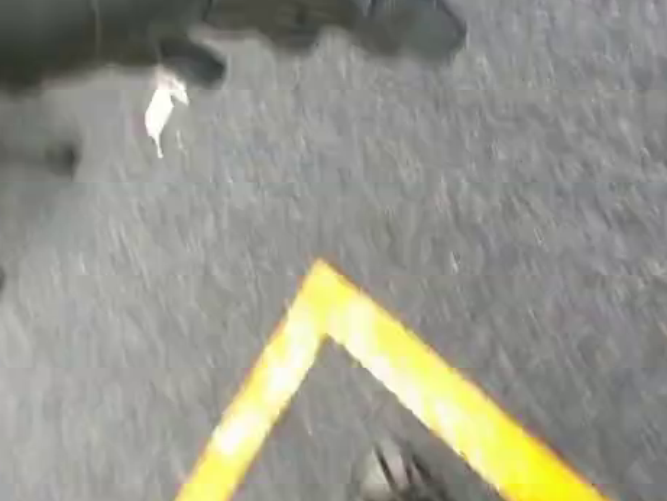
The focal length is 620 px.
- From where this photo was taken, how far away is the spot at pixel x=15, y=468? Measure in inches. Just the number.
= 43.7
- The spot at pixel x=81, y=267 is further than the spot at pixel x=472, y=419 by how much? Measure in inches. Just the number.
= 17.1
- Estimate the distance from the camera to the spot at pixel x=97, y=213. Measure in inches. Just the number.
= 41.7
